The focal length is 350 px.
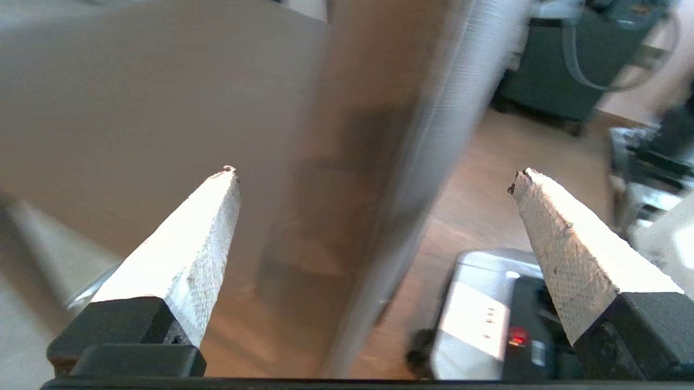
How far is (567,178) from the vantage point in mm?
1380

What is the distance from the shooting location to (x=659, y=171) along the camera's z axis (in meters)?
0.522

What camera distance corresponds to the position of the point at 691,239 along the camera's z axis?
35.8 cm

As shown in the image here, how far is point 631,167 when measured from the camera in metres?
0.527
